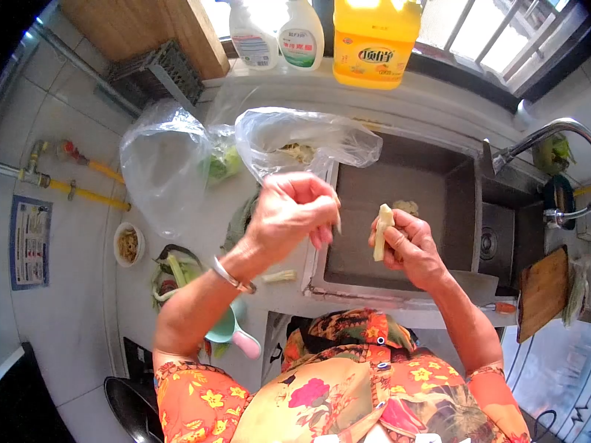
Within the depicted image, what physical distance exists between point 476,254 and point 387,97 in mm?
454

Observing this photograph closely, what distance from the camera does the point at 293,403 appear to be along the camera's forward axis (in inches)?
6.94

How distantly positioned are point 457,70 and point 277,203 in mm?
645

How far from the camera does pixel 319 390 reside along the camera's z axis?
188 millimetres

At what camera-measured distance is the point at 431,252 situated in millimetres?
243

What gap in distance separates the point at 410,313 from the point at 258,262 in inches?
16.12

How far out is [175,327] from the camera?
0.220 metres

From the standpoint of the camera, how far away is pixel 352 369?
0.224 meters

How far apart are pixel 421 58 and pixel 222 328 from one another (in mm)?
823

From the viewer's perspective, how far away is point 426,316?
0.436 m

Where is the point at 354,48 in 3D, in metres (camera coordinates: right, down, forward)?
(0.095, -0.303, 0.303)

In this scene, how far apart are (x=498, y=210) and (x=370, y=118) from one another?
1.907ft

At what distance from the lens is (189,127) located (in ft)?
1.123

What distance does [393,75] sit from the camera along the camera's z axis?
34.9 centimetres

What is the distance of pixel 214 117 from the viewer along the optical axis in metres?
0.493

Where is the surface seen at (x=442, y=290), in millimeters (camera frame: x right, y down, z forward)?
(189, 89, 241)

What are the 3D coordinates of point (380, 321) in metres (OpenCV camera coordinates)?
(0.154, 0.184, 0.370)

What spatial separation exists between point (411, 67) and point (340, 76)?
269 millimetres
